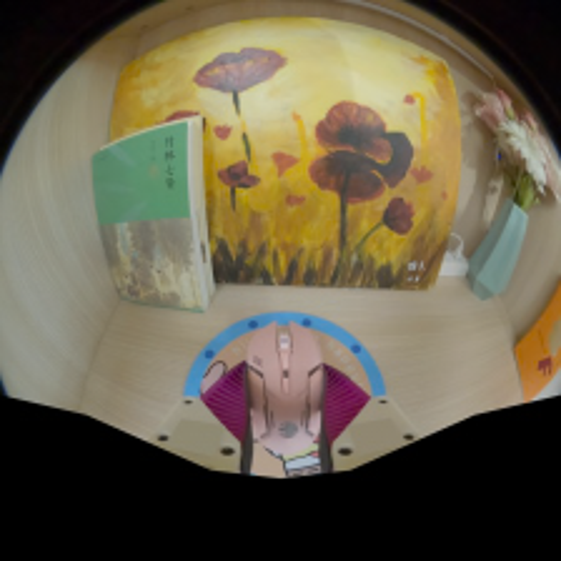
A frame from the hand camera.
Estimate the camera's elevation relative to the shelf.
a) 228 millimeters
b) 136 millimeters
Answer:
a
